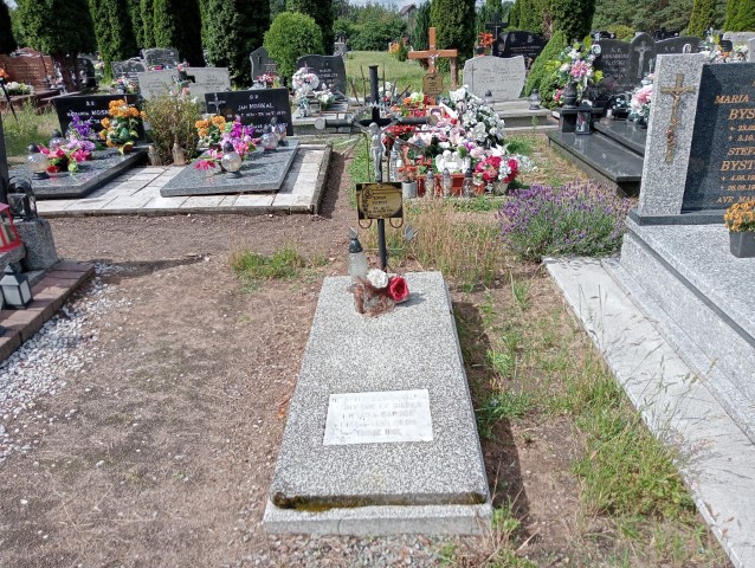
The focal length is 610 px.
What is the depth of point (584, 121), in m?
6.31
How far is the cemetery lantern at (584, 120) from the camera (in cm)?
637.7
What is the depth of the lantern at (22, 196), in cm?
374.1
